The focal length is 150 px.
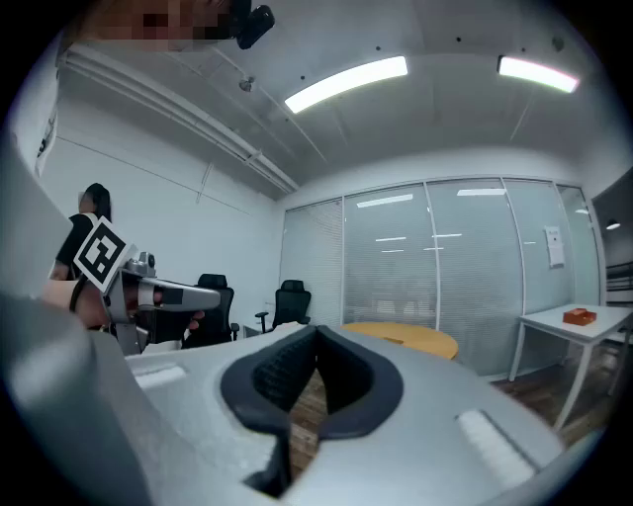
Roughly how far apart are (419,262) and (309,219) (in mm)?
1645

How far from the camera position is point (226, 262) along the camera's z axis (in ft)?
6.22

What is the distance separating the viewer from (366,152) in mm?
2045

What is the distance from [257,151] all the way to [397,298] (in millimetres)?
2530

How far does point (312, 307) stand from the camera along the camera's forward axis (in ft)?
6.63

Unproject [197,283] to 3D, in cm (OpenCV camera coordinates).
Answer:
(-147.6, 39.3, 152.3)

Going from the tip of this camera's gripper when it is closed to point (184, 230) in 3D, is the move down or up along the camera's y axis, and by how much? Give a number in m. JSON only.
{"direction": "up", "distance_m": 0.299}

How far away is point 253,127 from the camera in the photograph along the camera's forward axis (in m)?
1.99

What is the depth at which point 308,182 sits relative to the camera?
2478 millimetres

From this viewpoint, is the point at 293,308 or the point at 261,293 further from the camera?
the point at 261,293

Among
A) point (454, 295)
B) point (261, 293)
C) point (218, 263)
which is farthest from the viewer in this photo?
point (261, 293)

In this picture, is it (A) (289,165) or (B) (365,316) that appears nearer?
(B) (365,316)

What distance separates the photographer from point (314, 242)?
2192mm

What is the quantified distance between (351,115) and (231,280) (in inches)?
125.41

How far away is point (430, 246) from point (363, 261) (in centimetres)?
81.0

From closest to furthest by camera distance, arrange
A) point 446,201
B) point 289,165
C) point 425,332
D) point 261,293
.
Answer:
point 425,332, point 446,201, point 261,293, point 289,165

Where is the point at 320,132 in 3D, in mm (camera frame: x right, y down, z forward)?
(55, -2098, 2243)

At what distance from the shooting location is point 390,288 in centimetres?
159.9

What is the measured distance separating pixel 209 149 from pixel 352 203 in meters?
2.27

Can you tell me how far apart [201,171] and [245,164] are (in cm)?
63.3

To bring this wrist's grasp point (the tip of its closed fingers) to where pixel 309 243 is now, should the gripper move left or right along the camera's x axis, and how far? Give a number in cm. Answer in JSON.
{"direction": "left", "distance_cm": 12.4}

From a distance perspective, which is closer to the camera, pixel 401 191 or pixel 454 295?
pixel 454 295

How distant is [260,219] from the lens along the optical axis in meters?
2.44

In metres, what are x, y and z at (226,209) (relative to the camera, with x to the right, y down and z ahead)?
(-1.322, -0.615, 1.942)

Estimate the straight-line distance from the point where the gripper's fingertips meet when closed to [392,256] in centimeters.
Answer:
177.7

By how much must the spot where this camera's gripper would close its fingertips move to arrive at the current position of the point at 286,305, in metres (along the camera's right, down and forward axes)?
(-0.432, 0.711, 1.886)

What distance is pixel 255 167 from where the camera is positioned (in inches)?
79.59
